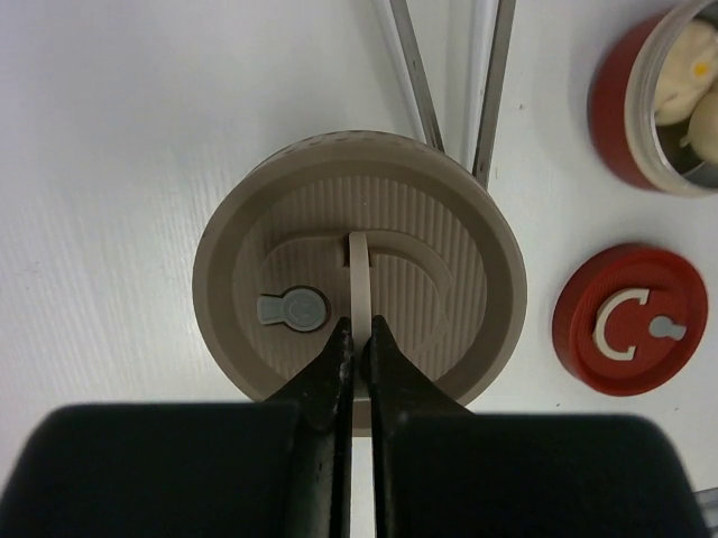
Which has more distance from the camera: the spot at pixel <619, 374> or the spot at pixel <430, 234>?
spot at pixel <619, 374>
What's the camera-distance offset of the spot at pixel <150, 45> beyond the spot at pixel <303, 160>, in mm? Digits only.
100
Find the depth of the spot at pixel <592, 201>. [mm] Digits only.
307
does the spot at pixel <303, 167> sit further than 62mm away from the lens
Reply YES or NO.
YES
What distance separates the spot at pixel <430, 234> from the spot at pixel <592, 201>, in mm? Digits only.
212
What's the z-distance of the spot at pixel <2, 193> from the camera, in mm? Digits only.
244
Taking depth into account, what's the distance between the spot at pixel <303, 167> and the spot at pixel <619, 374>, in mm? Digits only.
311
